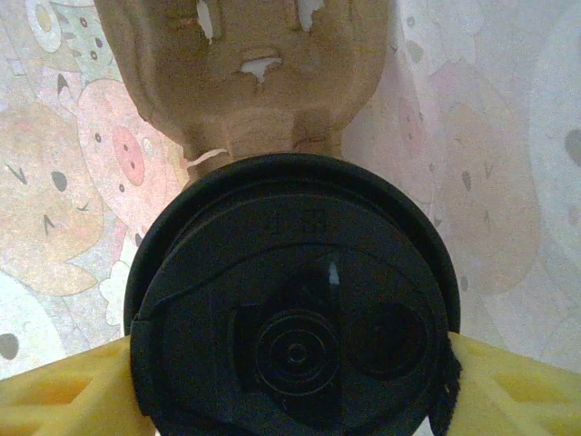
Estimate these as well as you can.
Query: Distance of the spot at pixel (137, 301) relative to the spot at pixel (291, 407) (inches)? A rough figure will do. Tell me briefly.
Result: Best guess: 2 in.
Query: Distance of the takeout coffee at (295, 319) relative to the spot at pixel (391, 371) (inches)? A rough figure will do. Tell me briefly.
Result: Best guess: 1 in.
Query: Distance of the spot at pixel (111, 366) relative to the spot at pixel (420, 392) (inches)? A rough figure will do. Tell me briefly.
Result: Best guess: 3 in.
Query: What's the distance to the takeout coffee at (295, 319) from the camera position (inches)? A rough figure will do. Tell me briefly.
Result: Roughly 3 in from the viewpoint.
Query: Depth to the spot at pixel (137, 301), please. [inches] A rough figure will do. Tell me briefly.
Result: 4 in or so.
Query: Give me the depth of the spot at pixel (420, 392). [inches] A rough figure will do. Tell me briefly.
Result: 3 in.
Query: So how far away from us is the spot at pixel (431, 251) in this picture (inches)? A rough figure will do. Tell me briefly.
Result: It's roughly 4 in from the lens.
Query: What depth would a depth sensor at the camera report for the spot at pixel (380, 412) (inches)? A rough figure will do. Tell me briefly.
Result: The spot at pixel (380, 412) sits about 3 in away.
